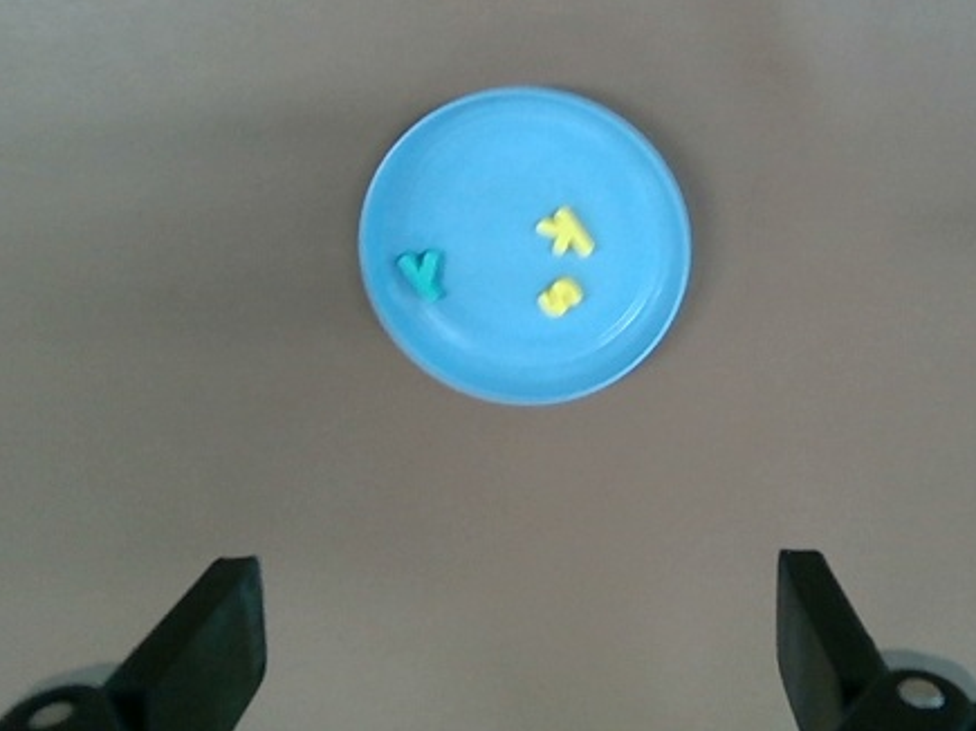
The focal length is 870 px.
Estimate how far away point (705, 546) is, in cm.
60.3
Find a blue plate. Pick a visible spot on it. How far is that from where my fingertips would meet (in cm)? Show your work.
Where the fingertips would meet: at (524, 569), depth ≈ 16.4 cm
Blue plate: at (523, 232), depth ≈ 53.8 cm
Ahead = object depth − fingertip depth = 53.8 − 16.4 = 37.4 cm
Right of the fingertips ≈ -2.4 cm
Down from the fingertips ≈ -6.8 cm
Distance = √(ahead² + right² + down²) = √(37.4² + (-2.4)² + (-6.8)²) = 38.1 cm
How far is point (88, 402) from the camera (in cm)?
59.1
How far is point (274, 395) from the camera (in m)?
0.583
